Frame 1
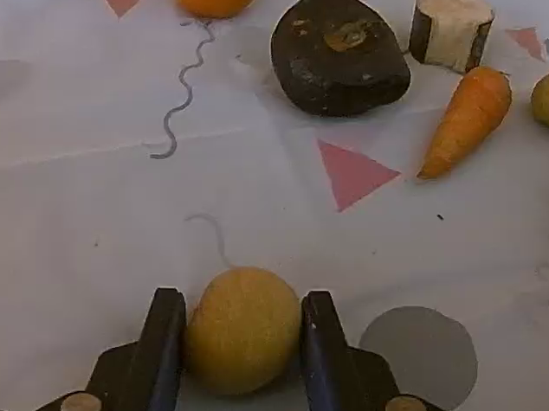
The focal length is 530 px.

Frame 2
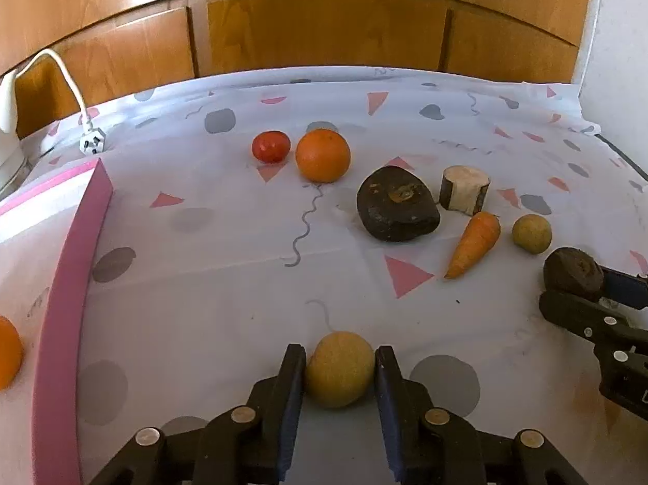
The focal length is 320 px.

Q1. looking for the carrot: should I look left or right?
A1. Right.

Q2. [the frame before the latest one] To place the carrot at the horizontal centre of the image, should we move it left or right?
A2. Left.

